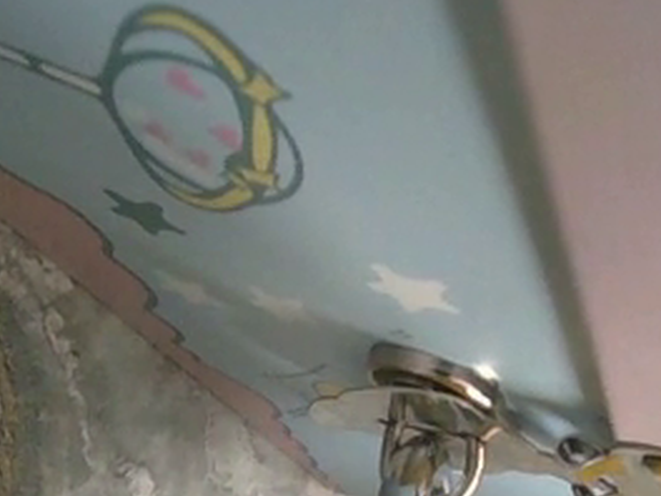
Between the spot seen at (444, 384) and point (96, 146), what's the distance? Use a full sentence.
Between the spot seen at (444, 384) and point (96, 146), the distance is 3.6 centimetres.

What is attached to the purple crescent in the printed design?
The crescent is yellow, not purple; it has star shapes on it.

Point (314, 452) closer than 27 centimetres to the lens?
Yes.

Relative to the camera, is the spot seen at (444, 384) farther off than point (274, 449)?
No.

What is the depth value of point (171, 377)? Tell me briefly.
Point (171, 377) sits 12.5 centimetres from the camera.

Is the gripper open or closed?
It can't be determined, because no gripper fingers are clearly visible in the photo.

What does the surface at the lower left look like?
Mottled grey, like stone or marble

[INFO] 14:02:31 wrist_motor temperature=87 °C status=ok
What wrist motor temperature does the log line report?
87 °C

